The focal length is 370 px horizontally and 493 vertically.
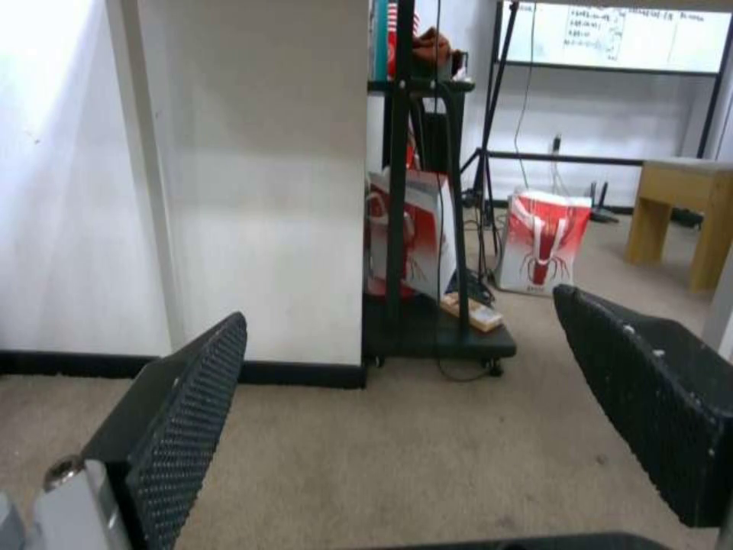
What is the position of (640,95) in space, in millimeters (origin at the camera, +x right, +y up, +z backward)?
(2028, 1039, -2748)

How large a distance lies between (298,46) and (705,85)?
131.12 inches

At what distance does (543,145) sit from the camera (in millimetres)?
2830

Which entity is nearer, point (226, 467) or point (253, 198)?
point (226, 467)

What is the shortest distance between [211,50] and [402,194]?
48.8 centimetres

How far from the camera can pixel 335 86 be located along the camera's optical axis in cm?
76.4

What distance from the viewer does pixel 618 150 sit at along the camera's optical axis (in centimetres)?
285.3

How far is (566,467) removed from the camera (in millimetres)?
768

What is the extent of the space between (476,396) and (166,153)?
2.762 feet

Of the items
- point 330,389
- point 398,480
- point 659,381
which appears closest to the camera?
point 659,381

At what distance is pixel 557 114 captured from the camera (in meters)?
2.776

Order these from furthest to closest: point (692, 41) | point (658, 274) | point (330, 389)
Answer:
point (692, 41) > point (658, 274) > point (330, 389)

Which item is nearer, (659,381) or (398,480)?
(659,381)

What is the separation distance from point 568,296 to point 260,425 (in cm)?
81.1

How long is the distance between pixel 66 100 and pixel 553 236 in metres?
1.495

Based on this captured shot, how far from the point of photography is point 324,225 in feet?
2.757

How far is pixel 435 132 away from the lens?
3.691ft

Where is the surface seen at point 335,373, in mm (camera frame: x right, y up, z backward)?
(-83, -174, -934)

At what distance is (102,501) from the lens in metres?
0.061

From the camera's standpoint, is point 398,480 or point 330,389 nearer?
point 398,480

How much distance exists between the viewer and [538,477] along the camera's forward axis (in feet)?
2.433

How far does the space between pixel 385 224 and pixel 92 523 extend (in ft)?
3.233

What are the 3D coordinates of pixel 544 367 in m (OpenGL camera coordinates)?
(0.511, -0.187, -1.079)
